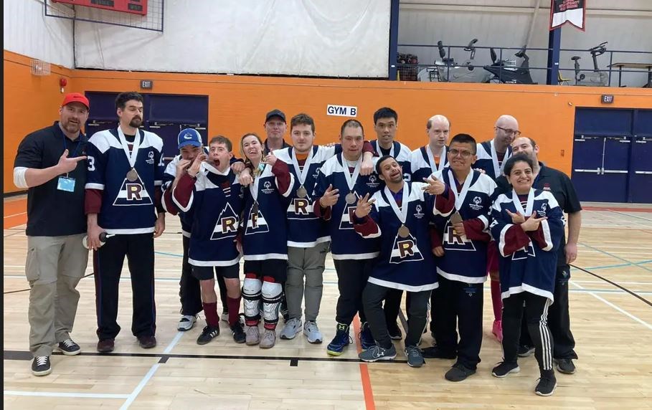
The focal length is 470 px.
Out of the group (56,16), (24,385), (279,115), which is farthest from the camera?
(56,16)

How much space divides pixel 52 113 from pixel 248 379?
1252cm

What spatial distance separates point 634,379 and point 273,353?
8.86 feet

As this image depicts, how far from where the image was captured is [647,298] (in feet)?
18.0

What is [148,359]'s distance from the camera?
361 centimetres

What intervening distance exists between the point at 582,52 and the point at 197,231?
54.4 feet

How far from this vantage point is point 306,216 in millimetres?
3846

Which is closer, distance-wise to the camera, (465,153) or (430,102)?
(465,153)

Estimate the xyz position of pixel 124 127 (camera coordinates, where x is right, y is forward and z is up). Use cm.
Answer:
(-158, 369, 60)

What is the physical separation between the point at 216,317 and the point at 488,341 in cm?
240

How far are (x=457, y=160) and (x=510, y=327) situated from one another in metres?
1.25

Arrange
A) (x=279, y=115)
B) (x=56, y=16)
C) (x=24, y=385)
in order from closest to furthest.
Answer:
(x=24, y=385), (x=279, y=115), (x=56, y=16)

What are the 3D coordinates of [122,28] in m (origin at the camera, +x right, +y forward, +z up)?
(-5.65, 13.09, 4.91)

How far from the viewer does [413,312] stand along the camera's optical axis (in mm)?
3562

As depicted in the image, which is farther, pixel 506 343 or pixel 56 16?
pixel 56 16

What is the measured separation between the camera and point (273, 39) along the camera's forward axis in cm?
1323

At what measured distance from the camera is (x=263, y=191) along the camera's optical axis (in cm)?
387

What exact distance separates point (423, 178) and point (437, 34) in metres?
13.6

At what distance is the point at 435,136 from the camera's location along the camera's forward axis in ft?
13.5

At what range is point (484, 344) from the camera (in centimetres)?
412

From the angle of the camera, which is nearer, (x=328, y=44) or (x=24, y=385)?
(x=24, y=385)

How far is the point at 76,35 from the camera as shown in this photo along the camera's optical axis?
1321cm

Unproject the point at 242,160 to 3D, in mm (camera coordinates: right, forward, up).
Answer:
(-696, 3912, 366)
